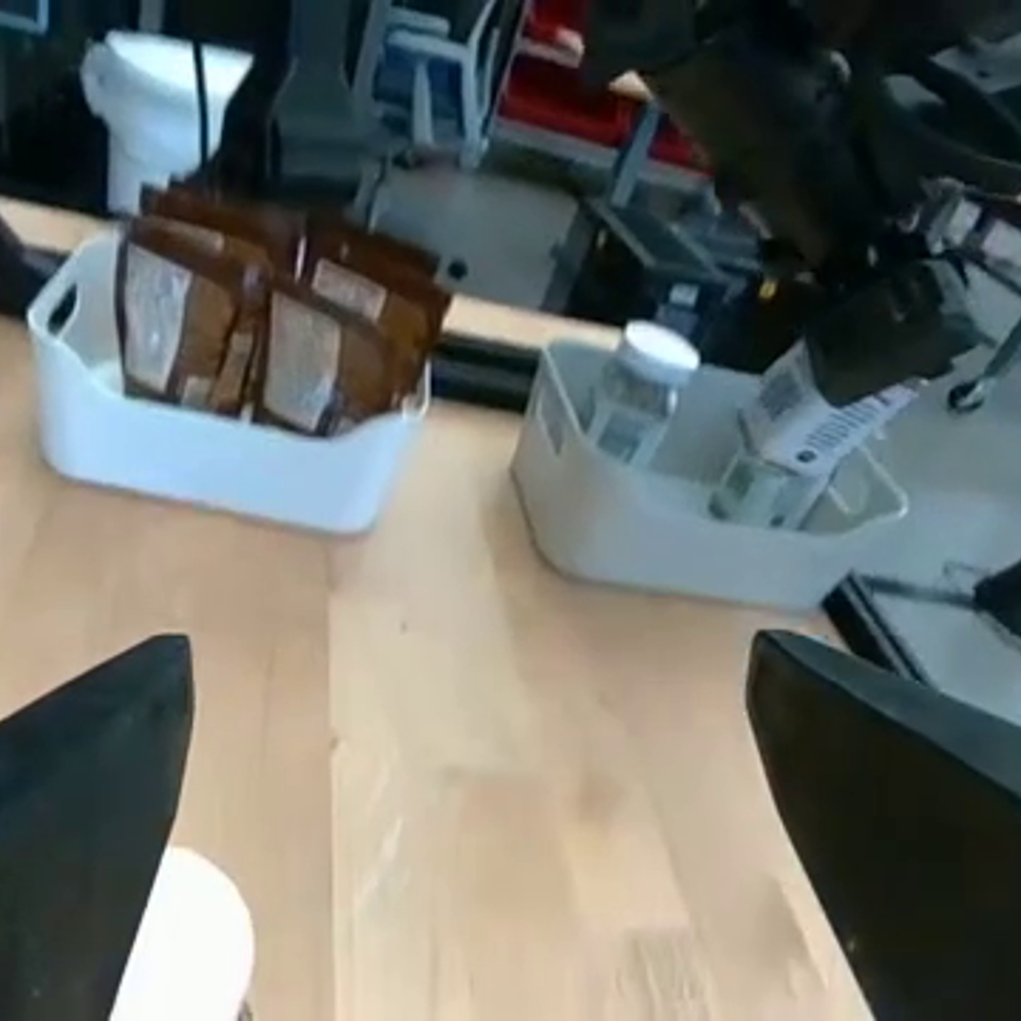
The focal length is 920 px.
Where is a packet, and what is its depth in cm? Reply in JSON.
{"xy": [327, 367], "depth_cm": 44.7}
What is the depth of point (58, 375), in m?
0.431
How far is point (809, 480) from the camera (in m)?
0.506
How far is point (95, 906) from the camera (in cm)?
7.9
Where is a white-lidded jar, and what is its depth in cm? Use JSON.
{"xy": [653, 364], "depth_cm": 49.2}
